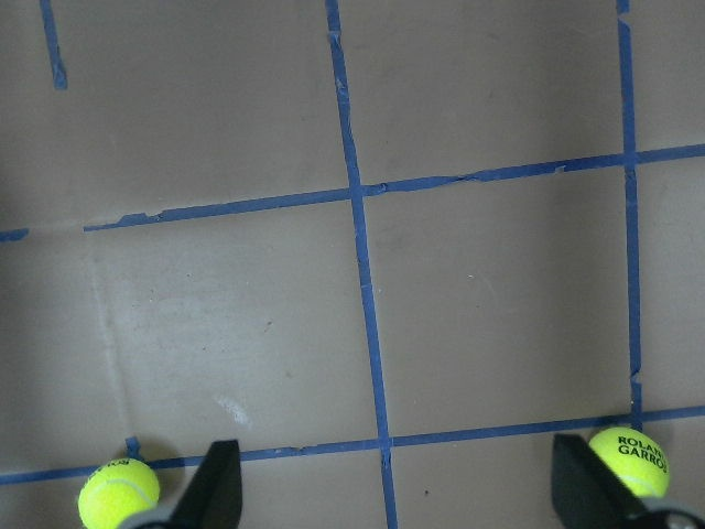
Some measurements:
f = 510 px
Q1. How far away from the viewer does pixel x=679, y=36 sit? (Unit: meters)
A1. 0.423 m

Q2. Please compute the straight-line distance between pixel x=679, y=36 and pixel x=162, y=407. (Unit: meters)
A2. 0.566 m

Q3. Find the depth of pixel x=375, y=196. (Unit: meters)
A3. 0.454 m

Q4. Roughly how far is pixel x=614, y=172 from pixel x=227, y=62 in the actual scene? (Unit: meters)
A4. 0.346 m

